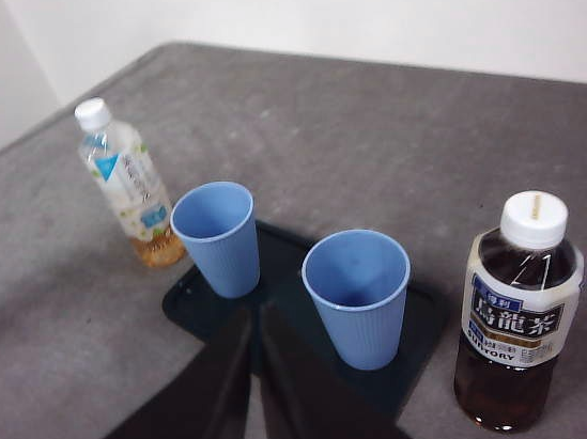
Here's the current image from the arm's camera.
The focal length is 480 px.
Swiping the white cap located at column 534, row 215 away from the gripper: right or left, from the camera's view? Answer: right
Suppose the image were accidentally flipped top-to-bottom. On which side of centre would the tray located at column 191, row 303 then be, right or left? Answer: left
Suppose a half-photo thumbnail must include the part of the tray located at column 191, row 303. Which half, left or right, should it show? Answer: left
